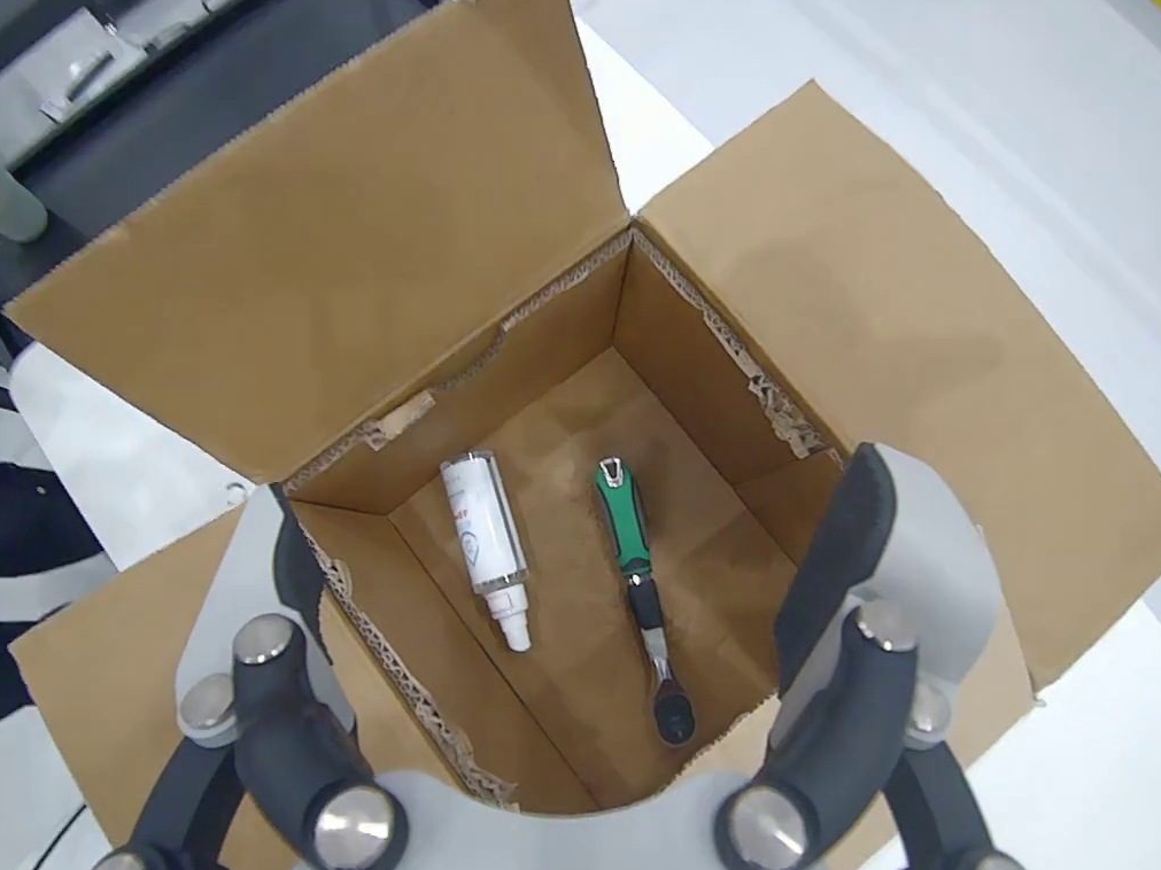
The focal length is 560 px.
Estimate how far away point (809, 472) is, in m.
0.306
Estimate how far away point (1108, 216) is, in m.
1.242
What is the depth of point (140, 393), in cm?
20.9
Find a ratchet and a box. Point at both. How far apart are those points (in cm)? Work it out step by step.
Ratchet: pixel (642, 591), depth ~ 37.8 cm
Box: pixel (420, 200), depth ~ 22.5 cm
Difference in the image plane ~ 23.1 cm
Depth difference = 37.8 - 22.5 = 15.3 cm
Distance = sqrt(difference in the image plane**2 + depth difference**2) = sqrt(23.1**2 + 15.3**2) = 27.7 cm
